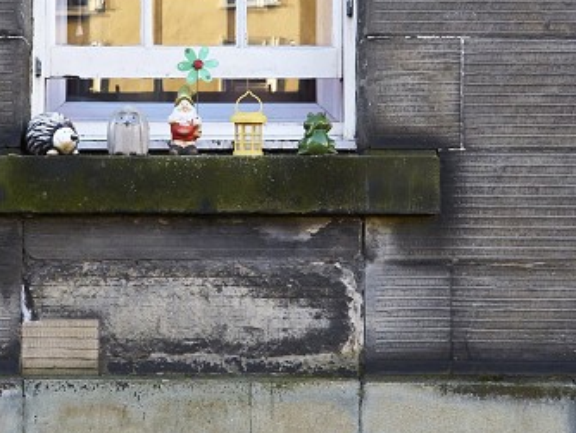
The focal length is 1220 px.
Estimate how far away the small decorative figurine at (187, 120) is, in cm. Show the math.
Edge pixels: (184, 87), (187, 154)
True span ≈ 28.9 cm
Span in pixels = √((187 − 184)² + (154 − 87)²) = 67 px
Depth = focal length × true span / span in pixels = 1220 × 28.9 / 67 = 526.2 cm
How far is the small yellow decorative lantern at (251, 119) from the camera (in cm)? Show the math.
Edge pixels: (249, 89), (249, 156)
True span ≈ 29.0 cm
Span in pixels = 156 − 89 = 67 px
Depth = focal length × true span / span in pixels = 1220 × 29.0 / 67 = 528.1 cm
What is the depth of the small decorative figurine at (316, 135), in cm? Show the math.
Edge pixels: (316, 111), (316, 155)
True span ≈ 18.3 cm
Span in pixels = 155 − 111 = 44 px
Depth = focal length × true span / span in pixels = 1220 × 18.3 / 44 = 507.4 cm
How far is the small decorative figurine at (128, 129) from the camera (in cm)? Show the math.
Edge pixels: (128, 108), (128, 155)
True span ≈ 20.0 cm
Span in pixels = 155 − 108 = 47 px
Depth = focal length × true span / span in pixels = 1220 × 20.0 / 47 = 519.1 cm
